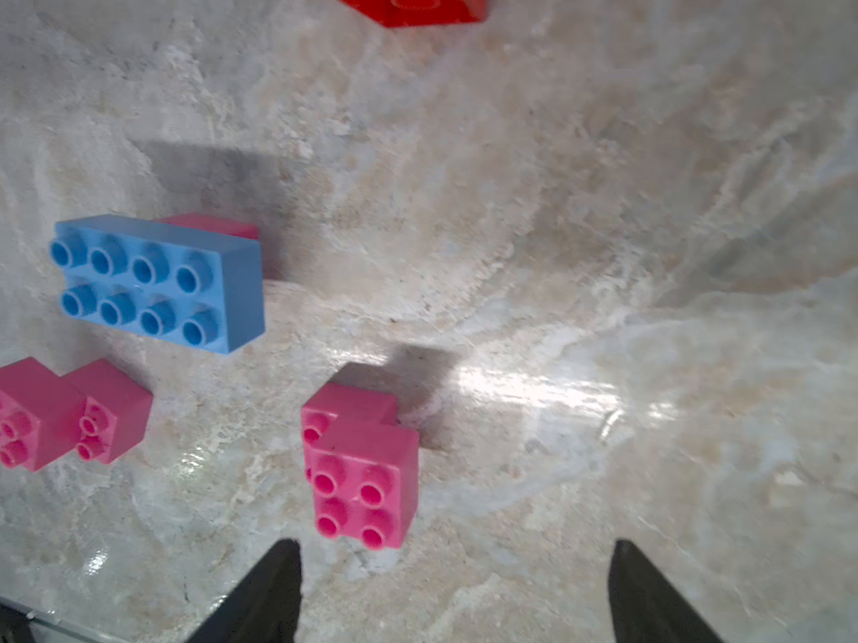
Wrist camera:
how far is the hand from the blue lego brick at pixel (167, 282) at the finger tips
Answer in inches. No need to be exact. ~5 inches
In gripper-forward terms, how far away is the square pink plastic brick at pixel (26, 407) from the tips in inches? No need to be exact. ~3 inches
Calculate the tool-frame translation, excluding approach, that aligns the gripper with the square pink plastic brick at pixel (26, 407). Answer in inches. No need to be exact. 7 inches to the left; 1 inch down
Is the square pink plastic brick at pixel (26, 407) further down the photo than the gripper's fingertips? no
